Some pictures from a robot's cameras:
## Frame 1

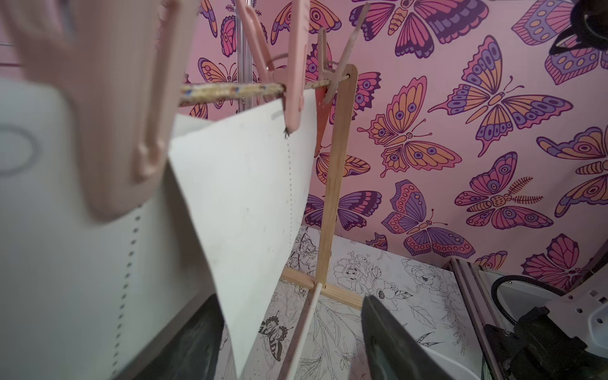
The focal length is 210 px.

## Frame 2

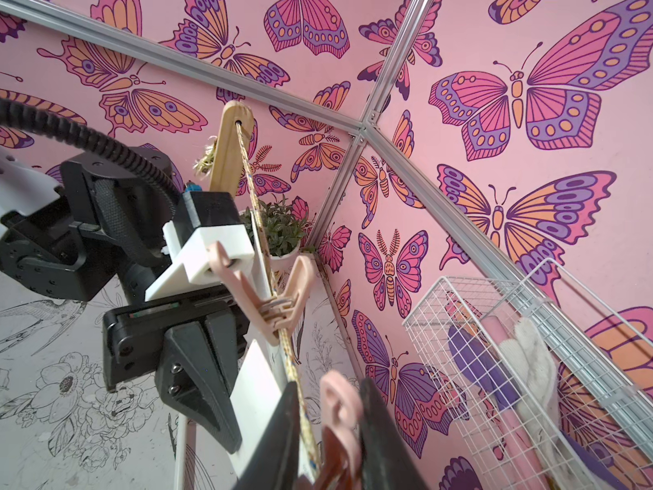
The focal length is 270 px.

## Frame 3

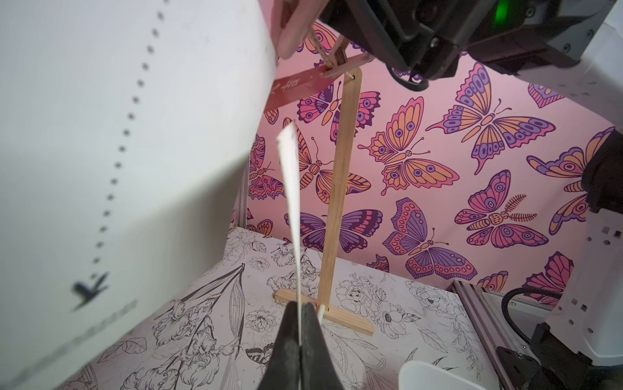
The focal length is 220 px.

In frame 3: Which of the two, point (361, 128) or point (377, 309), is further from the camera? point (361, 128)
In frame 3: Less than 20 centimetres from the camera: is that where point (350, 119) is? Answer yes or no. no
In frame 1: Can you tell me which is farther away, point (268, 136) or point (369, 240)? point (369, 240)
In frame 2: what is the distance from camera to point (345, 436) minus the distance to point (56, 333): -39.2 centimetres
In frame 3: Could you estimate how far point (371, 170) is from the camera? 65.0 centimetres
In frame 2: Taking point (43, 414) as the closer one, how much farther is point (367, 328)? 28.2 centimetres
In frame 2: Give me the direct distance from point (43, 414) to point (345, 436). 54.5 centimetres
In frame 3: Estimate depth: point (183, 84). 6.3 centimetres
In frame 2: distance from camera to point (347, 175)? 79.7 centimetres
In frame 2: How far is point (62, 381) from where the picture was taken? 43.2 centimetres
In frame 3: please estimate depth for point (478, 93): 52.0 centimetres
